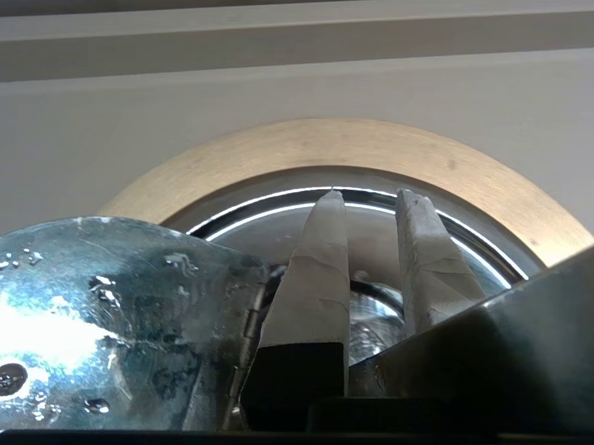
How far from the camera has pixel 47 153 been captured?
9.50 inches

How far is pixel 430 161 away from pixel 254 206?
0.09 metres

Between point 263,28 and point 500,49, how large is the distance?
142mm

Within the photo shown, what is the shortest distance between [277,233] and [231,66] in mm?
111

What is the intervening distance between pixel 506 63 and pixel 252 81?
15.4cm

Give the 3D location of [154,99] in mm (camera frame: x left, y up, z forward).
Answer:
(82, 72, 245)

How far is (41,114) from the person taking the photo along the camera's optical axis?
24.9 centimetres

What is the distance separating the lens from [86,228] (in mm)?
146

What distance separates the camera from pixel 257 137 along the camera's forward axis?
21.3 centimetres

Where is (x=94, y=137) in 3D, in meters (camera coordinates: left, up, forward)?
(0.115, 0.049, 0.242)

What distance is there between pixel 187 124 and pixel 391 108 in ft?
0.38

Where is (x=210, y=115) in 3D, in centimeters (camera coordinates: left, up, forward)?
(4.9, 6.1, 23.7)

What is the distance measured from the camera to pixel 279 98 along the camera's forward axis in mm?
237

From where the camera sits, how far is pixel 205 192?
0.670 ft

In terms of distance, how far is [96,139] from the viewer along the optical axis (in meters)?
0.24

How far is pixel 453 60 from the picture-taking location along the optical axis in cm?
23.7

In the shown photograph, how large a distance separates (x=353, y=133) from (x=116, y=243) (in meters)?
0.13

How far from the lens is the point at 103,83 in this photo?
251mm
